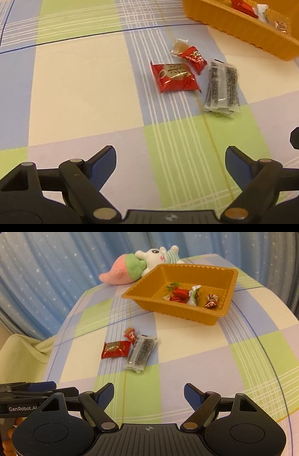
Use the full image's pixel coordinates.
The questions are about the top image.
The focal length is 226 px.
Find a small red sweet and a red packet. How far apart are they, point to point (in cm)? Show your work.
Small red sweet: pixel (193, 56), depth ≈ 32.0 cm
Red packet: pixel (175, 78), depth ≈ 28.0 cm
Difference in the image plane ≈ 4.3 cm
Depth difference = 32.0 − 28.0 = 4.0 cm
Distance = √(difference in the image plane² + depth difference²) = √(4.3² + 4.0²) = 5.9 cm
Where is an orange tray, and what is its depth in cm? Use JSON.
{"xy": [285, 43], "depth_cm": 33.6}
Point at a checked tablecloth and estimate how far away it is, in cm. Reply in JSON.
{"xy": [71, 85], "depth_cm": 28.7}
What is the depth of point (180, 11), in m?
0.41
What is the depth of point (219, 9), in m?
0.34
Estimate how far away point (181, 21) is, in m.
0.39
